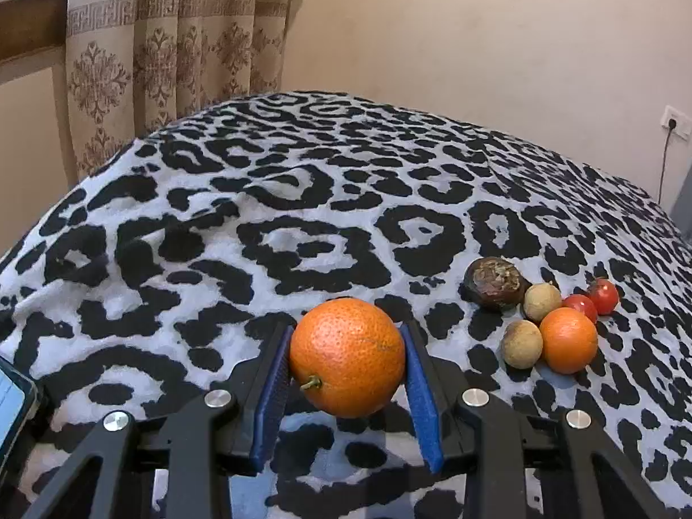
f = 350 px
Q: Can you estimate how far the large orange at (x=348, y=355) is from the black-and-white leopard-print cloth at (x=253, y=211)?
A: 6.5 inches
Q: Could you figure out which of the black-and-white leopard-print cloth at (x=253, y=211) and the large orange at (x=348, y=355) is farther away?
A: The black-and-white leopard-print cloth
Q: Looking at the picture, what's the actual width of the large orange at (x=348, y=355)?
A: 1.3 inches
